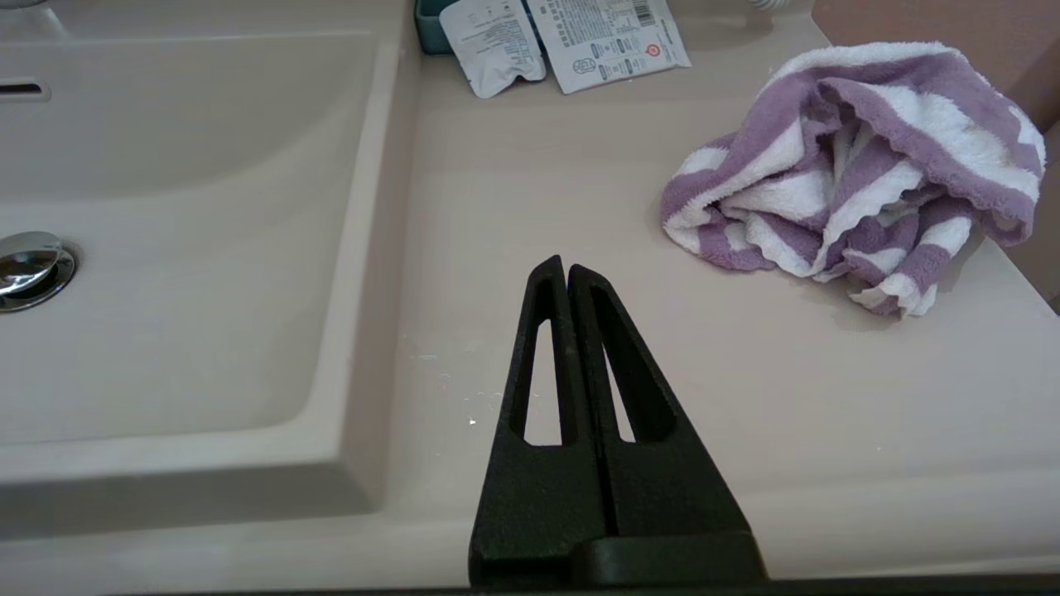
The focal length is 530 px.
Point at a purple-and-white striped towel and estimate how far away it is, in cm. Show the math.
Pixel: (861, 169)
Opposite edges: (782, 270), (983, 76)
Size in the image = sqrt((983 - 782)^2 + (270 - 76)^2) = 279 px
Physical size ≈ 15.1 cm
Distance = focal length * physical size / size in the image = 530 * 15.1 / 279 = 28.7 cm
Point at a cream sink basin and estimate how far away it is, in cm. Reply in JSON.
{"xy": [166, 274], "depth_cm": 39.2}
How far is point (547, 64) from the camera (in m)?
0.438
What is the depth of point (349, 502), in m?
0.237
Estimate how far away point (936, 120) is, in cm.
28.8
